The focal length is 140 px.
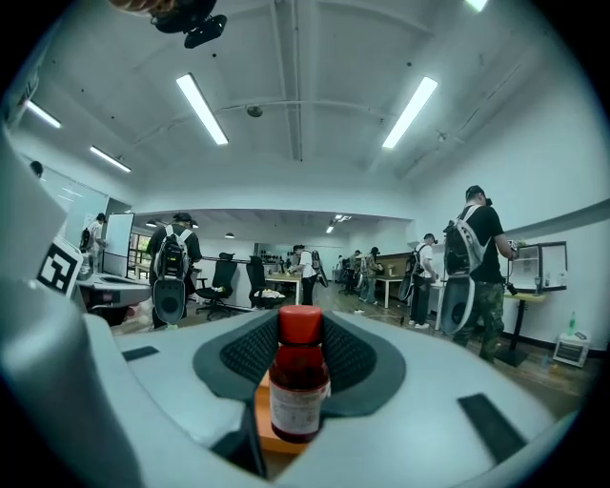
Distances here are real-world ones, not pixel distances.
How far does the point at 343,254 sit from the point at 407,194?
2813 mm

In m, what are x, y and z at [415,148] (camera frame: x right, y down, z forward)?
(2.176, -1.825, 2.101)

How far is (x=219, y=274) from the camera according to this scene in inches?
95.86

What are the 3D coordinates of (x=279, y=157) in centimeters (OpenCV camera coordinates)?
(-55.4, -194.5, 304.4)

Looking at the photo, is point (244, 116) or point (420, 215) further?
point (420, 215)

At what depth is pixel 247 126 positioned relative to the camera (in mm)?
2210

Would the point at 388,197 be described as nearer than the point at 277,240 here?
Yes

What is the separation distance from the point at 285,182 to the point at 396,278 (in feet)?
11.82

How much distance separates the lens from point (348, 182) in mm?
2967

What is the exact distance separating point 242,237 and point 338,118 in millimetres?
4670

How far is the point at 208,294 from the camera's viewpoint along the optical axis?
2.06 metres

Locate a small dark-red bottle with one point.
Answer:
(297, 386)

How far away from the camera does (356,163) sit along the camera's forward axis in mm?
3024

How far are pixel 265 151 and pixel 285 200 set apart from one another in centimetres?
132.2

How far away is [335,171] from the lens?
3002 millimetres

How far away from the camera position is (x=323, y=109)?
71.40 inches

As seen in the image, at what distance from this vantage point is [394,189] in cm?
293.1

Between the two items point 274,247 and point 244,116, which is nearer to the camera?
point 244,116
